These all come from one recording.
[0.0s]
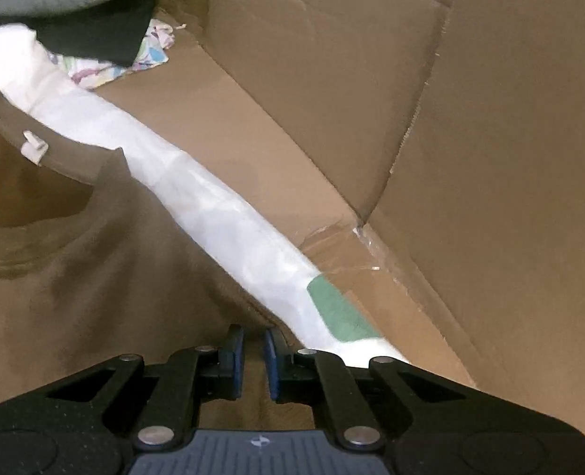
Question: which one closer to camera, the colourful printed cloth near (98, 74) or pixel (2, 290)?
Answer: Pixel (2, 290).

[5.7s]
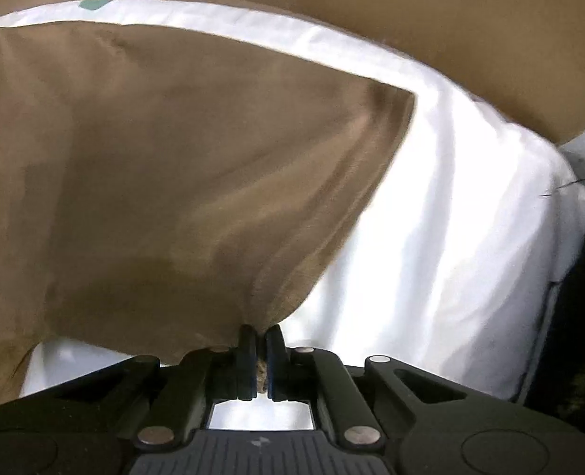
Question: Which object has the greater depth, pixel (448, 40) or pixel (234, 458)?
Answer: Pixel (448, 40).

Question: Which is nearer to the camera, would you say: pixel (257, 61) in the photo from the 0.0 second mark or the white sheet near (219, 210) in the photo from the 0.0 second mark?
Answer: The white sheet near (219, 210) in the photo from the 0.0 second mark.

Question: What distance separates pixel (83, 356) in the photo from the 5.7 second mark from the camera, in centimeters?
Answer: About 15.6 centimeters.

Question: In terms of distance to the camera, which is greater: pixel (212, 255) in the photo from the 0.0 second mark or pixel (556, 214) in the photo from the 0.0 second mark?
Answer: Pixel (212, 255) in the photo from the 0.0 second mark.

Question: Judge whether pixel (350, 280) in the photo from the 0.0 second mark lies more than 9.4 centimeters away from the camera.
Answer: Yes.

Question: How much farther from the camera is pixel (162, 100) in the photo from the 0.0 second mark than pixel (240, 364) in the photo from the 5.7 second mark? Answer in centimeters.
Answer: 19.6 centimeters.

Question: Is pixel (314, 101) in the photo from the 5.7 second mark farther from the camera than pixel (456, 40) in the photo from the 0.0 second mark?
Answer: Yes.

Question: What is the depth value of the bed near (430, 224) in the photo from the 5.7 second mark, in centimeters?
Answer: About 17.3 centimeters.

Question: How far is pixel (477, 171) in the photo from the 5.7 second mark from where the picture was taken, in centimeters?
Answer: About 17.7 centimeters.

